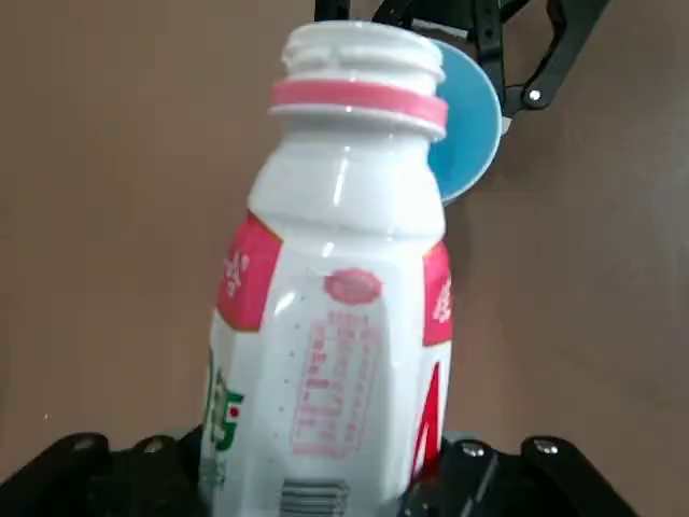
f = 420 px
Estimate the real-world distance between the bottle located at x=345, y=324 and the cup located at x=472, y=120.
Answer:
It's about 134 millimeters.
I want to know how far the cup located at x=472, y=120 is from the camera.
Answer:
Roughly 181 millimeters.
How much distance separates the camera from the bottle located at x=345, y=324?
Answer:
About 85 millimeters from the camera.
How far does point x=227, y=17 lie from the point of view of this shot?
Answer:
About 276 millimeters from the camera.
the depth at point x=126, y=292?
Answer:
Point x=126, y=292 sits about 245 millimeters away.
